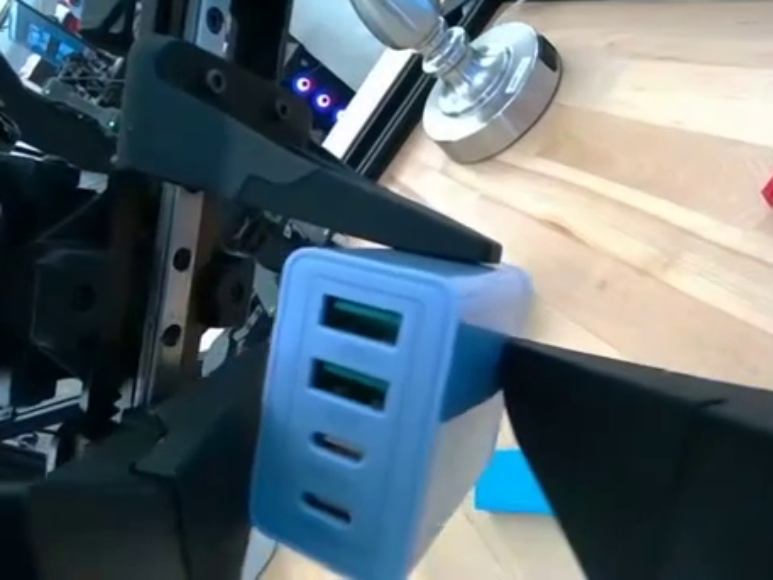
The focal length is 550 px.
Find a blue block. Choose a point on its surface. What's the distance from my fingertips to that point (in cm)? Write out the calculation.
Where the fingertips would meet: pixel (396, 366), depth ≈ 10.9 cm
Blue block: pixel (508, 492), depth ≈ 31.4 cm
Ahead = object depth - fingertip depth = 31.4 - 10.9 = 20.5 cm
Right of the fingertips ≈ 8.4 cm
Down from the fingertips ≈ 10.8 cm
Total distance = sqrt(ahead^2 + right^2 + down^2) = sqrt(20.5^2 + 8.4^2 + 10.8^2) = 24.6 cm
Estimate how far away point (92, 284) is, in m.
0.135
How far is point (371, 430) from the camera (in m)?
0.075
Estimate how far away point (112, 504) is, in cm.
4.7
